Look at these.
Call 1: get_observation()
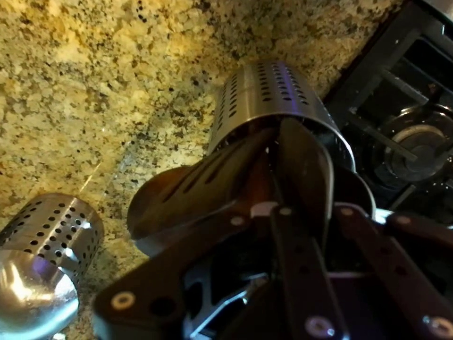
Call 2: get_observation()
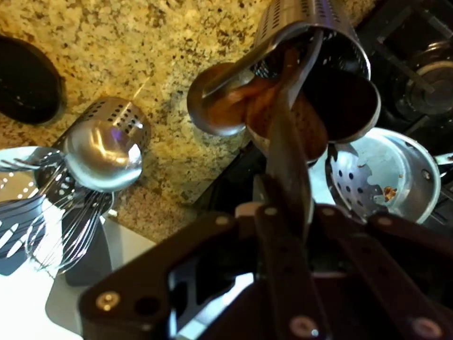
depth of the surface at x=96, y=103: 571 millimeters
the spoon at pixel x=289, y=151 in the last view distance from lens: 142 millimeters
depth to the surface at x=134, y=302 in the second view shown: 84 millimeters
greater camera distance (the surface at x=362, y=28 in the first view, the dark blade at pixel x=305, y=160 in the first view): the surface at x=362, y=28 in the first view
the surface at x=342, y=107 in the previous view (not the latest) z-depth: 408 millimeters
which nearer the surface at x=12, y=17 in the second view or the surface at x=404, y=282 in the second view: the surface at x=404, y=282 in the second view
